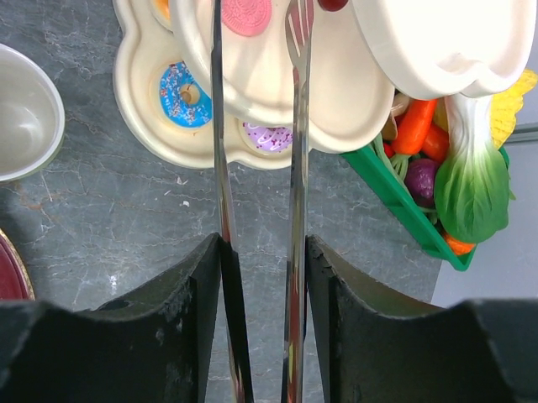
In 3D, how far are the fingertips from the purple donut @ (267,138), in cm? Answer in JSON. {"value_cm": 23.2}
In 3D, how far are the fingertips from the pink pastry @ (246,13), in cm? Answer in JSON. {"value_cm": 17.2}
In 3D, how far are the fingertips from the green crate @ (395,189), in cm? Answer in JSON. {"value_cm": 34.2}
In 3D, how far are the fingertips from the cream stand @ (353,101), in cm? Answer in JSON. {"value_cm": 19.7}
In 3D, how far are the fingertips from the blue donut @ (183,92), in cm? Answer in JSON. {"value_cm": 22.1}
